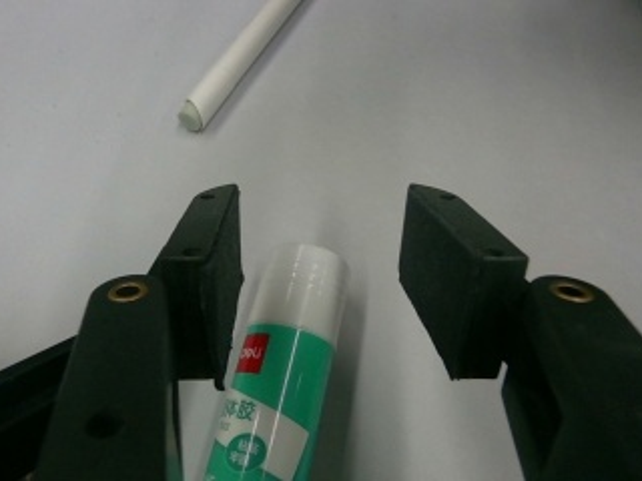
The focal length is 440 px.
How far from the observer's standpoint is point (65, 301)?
14.0cm

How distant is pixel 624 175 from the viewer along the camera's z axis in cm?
17.6

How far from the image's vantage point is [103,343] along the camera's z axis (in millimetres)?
61

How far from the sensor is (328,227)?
6.23 inches

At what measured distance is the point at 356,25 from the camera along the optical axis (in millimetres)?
216

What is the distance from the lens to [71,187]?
0.534 feet

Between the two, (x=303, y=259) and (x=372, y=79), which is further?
(x=372, y=79)

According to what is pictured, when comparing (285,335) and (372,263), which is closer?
(285,335)

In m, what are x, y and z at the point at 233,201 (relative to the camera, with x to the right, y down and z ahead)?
(-0.021, -0.009, 0.101)

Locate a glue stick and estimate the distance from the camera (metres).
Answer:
[285,363], 0.110 metres

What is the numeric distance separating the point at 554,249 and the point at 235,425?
0.123 m

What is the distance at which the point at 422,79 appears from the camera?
0.199 m

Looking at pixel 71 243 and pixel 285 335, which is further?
pixel 71 243

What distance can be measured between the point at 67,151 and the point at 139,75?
5.0 centimetres

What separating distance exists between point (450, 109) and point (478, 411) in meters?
0.122

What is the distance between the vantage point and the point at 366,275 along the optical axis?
15.0 cm

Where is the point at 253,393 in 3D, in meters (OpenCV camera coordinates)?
(-0.017, 0.038, 0.106)
